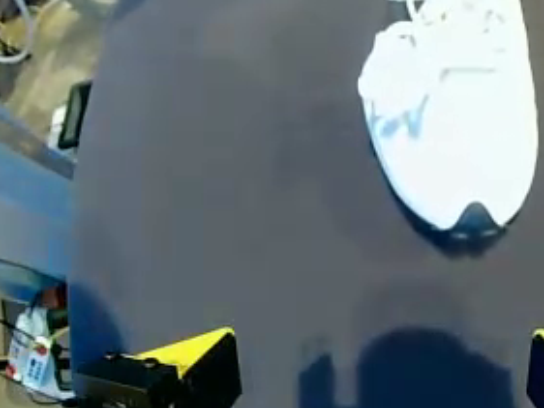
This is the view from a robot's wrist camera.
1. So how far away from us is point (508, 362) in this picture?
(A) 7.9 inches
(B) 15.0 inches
(A) 7.9 inches
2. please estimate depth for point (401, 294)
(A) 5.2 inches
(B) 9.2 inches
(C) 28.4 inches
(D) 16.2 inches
(B) 9.2 inches
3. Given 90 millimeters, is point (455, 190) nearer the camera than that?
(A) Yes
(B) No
(B) No
